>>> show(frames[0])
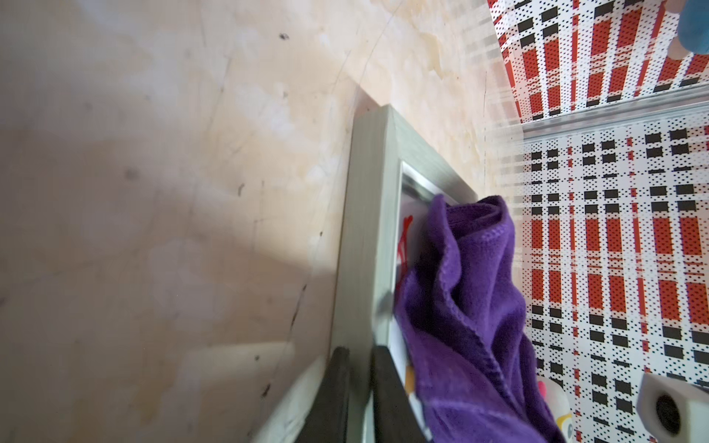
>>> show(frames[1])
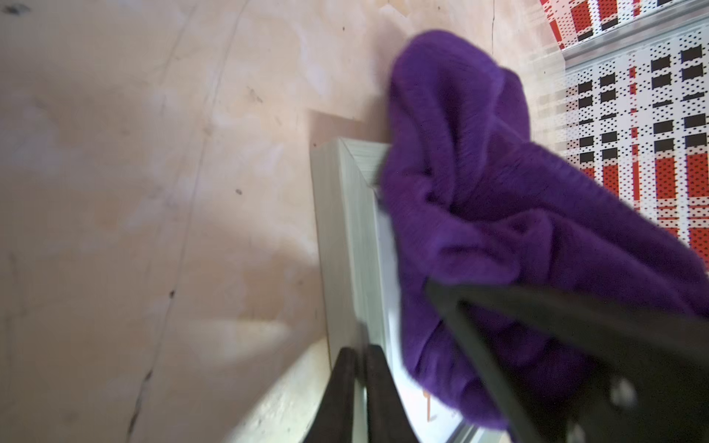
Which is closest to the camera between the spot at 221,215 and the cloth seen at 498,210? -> spot at 221,215
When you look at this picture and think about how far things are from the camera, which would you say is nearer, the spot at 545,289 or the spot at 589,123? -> spot at 545,289
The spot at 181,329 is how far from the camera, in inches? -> 2.8
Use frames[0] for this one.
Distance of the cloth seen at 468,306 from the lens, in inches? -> 4.7
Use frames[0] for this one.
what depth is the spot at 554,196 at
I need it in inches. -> 24.7
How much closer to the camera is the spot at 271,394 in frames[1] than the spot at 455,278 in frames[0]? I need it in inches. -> 1.2
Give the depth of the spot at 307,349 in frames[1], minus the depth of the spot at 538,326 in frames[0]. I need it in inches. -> -20.0
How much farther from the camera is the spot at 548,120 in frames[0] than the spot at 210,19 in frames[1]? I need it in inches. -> 21.6
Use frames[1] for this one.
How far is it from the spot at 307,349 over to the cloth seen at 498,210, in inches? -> 3.7
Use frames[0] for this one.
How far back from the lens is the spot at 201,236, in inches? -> 2.7
